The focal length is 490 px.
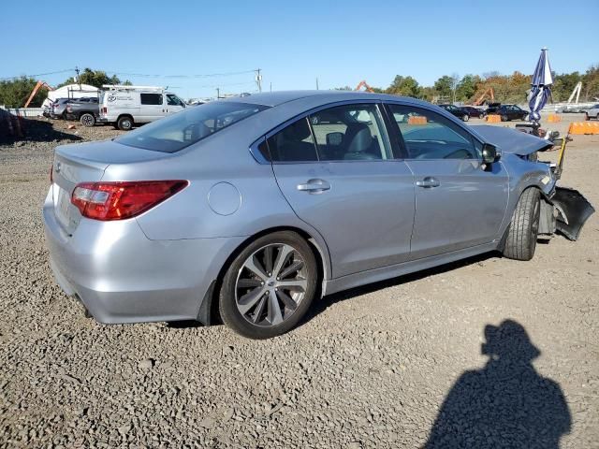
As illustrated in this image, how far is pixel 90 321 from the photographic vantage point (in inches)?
135

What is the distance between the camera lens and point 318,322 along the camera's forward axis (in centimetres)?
347

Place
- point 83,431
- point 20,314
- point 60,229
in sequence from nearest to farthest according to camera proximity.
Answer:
1. point 83,431
2. point 60,229
3. point 20,314

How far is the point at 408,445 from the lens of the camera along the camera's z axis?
2.27 m

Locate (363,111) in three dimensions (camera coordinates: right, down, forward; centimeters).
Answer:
(48, -85, 366)

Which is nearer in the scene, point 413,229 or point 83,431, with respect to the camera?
point 83,431

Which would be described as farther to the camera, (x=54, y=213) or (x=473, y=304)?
(x=473, y=304)

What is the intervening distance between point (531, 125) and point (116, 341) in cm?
1058

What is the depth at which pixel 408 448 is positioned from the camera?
7.38ft

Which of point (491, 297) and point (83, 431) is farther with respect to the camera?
point (491, 297)

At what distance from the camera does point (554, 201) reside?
548cm

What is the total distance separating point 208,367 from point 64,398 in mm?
774

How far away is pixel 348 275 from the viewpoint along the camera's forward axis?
3449 mm

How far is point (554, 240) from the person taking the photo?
5.56 m

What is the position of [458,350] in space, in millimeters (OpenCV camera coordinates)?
(1023, 812, 3129)

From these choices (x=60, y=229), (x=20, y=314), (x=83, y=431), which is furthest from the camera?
(x=20, y=314)

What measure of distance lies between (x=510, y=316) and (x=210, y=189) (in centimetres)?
241

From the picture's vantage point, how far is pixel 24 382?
2.68 m

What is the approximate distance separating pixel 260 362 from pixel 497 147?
2.94m

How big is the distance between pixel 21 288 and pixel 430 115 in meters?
3.66

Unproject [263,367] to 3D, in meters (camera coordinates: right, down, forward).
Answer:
(-0.22, 0.85, 2.90)

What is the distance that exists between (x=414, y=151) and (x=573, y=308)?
1728 millimetres

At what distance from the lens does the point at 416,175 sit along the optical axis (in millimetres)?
3660
